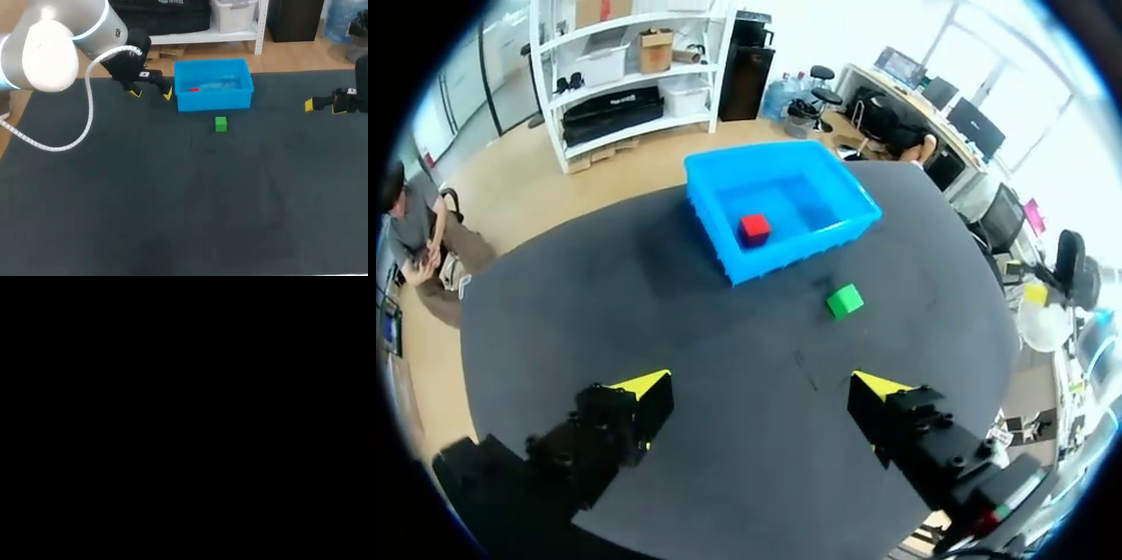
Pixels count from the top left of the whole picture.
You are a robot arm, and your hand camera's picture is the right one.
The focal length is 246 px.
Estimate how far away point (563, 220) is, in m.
1.03
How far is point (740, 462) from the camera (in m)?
0.20
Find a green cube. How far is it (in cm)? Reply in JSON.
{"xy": [844, 301], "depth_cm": 27.9}
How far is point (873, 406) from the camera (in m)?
0.07
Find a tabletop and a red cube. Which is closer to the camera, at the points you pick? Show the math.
Tabletop: pixel (611, 304), depth ≈ 24.5 cm
Red cube: pixel (752, 228), depth ≈ 28.8 cm
Depths: 24.5 < 28.8
Closer: tabletop
